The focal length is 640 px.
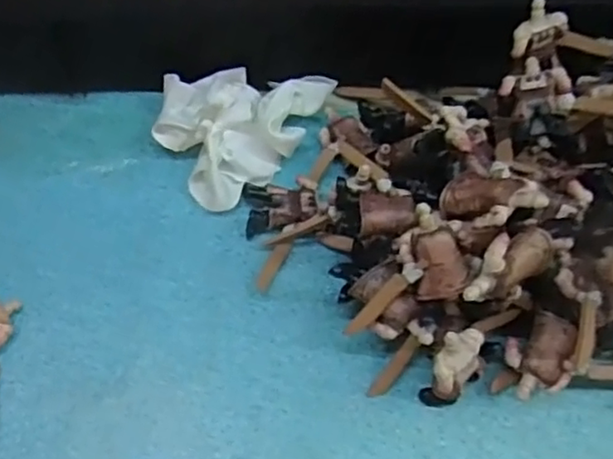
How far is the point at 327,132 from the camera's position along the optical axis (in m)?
0.442

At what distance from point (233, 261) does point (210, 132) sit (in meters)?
0.084

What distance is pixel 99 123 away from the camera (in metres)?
0.440

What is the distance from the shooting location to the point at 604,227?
1.189ft

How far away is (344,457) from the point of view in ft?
1.173

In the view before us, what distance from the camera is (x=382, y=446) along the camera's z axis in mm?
363

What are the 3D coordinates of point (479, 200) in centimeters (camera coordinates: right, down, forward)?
(8.4, -1.4, 34.1)

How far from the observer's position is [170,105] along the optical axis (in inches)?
16.88

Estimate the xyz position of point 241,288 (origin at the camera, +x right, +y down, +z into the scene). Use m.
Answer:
(-0.041, 0.037, 0.396)

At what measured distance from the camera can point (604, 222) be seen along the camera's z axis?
1.184ft

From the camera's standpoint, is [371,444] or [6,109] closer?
[371,444]

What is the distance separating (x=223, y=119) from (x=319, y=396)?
18.2 centimetres

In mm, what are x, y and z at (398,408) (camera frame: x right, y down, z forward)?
(50, 102, 375)

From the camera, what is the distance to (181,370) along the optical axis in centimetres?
36.3

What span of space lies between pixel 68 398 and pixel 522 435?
0.838 feet

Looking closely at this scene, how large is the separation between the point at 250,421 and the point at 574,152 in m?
0.265

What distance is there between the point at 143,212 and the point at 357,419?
0.607 feet

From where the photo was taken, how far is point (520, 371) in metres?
0.376

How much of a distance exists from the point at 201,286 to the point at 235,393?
2.76 inches

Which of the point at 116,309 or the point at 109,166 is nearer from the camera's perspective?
the point at 116,309

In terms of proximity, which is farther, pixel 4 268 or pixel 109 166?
pixel 109 166
